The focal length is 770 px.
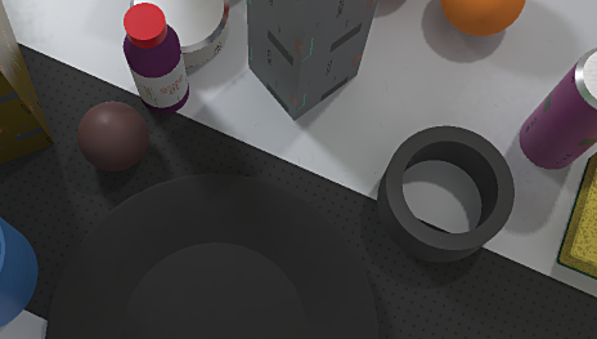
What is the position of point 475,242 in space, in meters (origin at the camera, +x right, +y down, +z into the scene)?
(0.136, 0.056, 0.595)

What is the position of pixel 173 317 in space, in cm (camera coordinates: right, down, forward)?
(-9.9, 11.7, 61.0)

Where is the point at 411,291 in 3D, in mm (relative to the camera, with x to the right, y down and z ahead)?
(92, 100, 629)

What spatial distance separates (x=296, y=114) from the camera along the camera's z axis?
2.156 ft

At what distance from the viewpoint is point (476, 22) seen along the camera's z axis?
2.164 feet

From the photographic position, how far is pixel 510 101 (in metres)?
0.686

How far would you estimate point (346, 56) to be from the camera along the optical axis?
2.039 feet

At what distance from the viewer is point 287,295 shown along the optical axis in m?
0.619

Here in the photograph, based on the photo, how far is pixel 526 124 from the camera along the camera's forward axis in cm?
65.4

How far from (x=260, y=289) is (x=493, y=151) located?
217 millimetres

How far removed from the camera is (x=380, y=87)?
68.5 cm

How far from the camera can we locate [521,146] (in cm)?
66.5

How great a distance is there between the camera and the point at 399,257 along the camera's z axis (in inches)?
25.11
